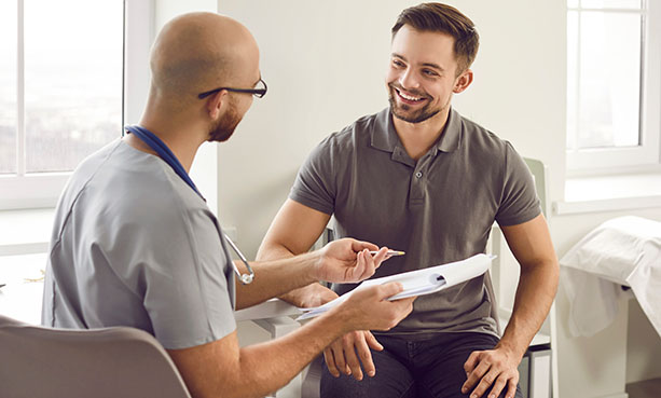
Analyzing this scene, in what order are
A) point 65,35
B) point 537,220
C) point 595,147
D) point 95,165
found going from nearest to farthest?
1. point 95,165
2. point 537,220
3. point 65,35
4. point 595,147

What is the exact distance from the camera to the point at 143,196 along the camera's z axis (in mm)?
1048

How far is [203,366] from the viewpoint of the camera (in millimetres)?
1057

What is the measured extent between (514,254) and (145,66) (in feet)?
4.12

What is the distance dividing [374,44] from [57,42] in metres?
0.94

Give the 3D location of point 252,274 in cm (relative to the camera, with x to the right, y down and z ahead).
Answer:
(-14, 13, 139)

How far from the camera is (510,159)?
179 centimetres

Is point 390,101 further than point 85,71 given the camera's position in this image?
No

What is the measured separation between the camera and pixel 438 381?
5.33ft

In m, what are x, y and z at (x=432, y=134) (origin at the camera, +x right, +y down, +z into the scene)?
(0.24, -0.15, 1.81)

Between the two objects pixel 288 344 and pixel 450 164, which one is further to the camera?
pixel 450 164

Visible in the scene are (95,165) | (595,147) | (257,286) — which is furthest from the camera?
(595,147)

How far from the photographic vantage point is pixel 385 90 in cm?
234

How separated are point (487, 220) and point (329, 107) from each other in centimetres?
68

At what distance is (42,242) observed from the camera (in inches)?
79.2

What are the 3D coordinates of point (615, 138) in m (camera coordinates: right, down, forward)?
(1.16, -0.25, 3.19)

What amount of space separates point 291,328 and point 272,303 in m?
0.07

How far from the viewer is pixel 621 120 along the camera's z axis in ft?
10.5

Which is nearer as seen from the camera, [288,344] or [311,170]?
[288,344]

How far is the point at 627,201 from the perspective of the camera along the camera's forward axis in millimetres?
2754

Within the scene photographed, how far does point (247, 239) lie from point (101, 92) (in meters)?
0.67

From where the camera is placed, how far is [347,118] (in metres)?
2.29

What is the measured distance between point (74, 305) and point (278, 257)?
67cm
